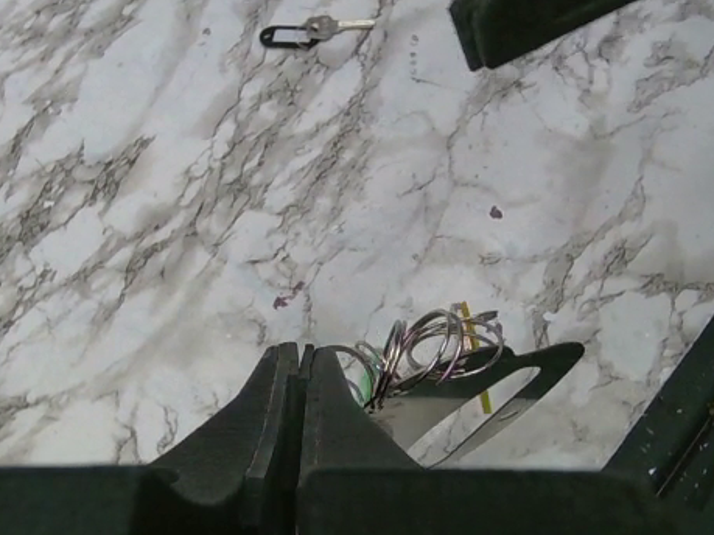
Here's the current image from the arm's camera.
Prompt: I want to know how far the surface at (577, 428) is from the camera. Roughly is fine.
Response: ~35 centimeters

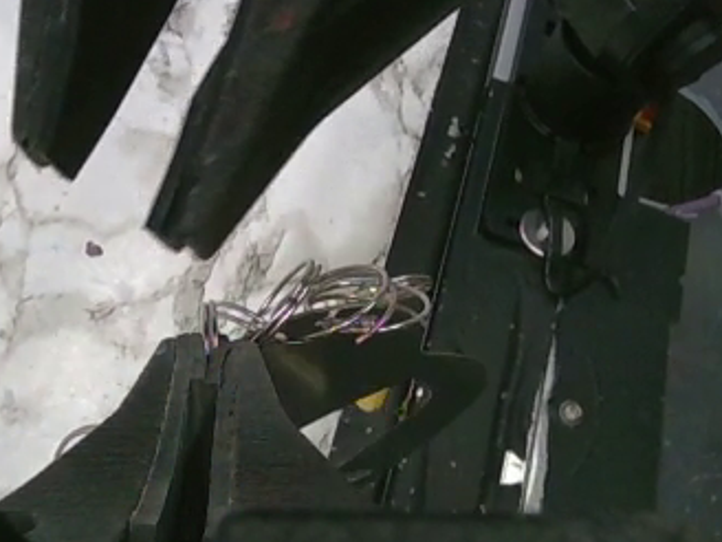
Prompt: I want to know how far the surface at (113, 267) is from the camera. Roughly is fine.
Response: ~41 centimeters

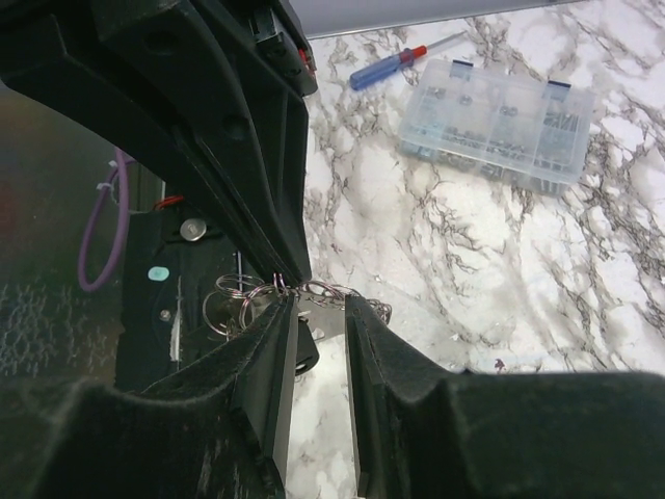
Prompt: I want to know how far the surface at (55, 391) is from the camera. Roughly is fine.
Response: ~3 centimeters

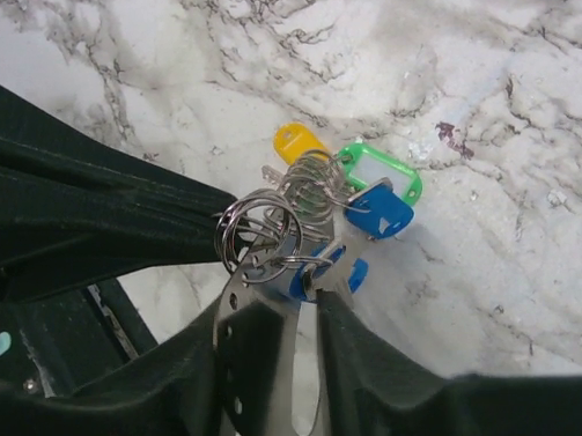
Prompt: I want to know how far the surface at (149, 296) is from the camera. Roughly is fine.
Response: ~30 centimeters

